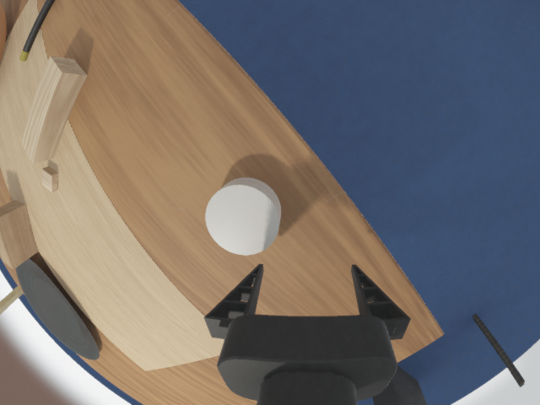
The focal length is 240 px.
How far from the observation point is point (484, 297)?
1.24 meters

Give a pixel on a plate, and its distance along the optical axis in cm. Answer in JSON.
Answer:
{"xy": [57, 310], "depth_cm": 29.5}

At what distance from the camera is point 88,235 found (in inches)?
8.80

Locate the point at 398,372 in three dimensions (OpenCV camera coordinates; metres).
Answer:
(1.012, 1.430, 1.433)

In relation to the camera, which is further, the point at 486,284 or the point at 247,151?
the point at 486,284

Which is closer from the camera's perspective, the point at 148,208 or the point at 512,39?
the point at 148,208

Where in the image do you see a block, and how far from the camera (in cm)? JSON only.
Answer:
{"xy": [54, 107], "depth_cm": 15.4}

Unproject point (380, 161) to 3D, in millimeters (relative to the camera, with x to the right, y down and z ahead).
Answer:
(521, -198, 1049)

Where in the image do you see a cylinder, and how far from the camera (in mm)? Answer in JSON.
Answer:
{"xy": [244, 216], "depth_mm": 168}

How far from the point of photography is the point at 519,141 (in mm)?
865

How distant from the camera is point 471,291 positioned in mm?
1234

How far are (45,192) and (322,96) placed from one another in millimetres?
1040

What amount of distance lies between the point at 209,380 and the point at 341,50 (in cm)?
121.4

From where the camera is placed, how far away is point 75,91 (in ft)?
0.55

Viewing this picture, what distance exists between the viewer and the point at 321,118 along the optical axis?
102.2 centimetres

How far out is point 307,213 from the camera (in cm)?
18.6

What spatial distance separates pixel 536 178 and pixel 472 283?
915 millimetres

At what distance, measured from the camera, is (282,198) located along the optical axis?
184mm

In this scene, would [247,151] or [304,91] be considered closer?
[247,151]

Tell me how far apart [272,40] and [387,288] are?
3.623 ft
